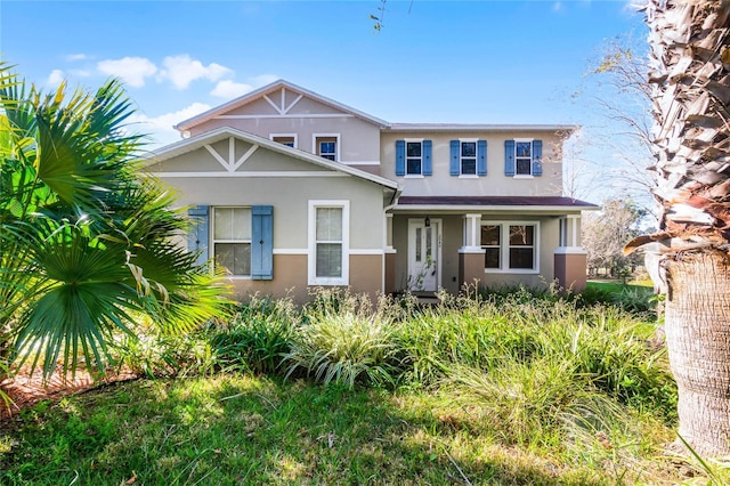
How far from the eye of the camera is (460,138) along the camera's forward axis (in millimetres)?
12125

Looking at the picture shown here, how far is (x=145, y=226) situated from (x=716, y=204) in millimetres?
4978

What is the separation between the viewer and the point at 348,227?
7.60 m

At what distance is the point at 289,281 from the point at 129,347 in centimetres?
364

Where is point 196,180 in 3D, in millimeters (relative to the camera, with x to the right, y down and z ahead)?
(-3920, -1448, 7570)

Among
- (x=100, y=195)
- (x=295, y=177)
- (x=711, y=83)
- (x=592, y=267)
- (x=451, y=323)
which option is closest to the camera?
(x=711, y=83)

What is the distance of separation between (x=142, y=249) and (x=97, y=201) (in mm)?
617

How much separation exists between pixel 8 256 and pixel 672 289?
5369mm

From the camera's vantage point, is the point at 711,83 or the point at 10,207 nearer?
the point at 711,83

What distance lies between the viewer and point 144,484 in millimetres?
2371

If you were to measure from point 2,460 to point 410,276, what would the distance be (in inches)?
395

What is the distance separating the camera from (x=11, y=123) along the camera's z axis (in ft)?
10.2

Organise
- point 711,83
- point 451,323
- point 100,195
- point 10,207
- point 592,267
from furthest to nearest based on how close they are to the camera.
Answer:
point 592,267 → point 451,323 → point 100,195 → point 10,207 → point 711,83

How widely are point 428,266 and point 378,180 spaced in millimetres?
5350

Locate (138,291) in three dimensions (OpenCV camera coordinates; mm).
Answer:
(-1885, 404, 2705)

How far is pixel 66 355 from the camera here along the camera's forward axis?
2471 millimetres

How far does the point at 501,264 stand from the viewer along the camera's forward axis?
38.7 feet

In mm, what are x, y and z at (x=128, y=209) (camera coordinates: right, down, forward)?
(-2554, -363, 3506)

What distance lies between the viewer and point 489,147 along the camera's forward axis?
12.1m

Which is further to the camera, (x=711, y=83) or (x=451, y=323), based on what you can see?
(x=451, y=323)

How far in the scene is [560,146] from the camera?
11.7 metres

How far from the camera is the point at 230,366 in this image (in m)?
4.24

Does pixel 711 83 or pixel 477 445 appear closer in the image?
pixel 711 83
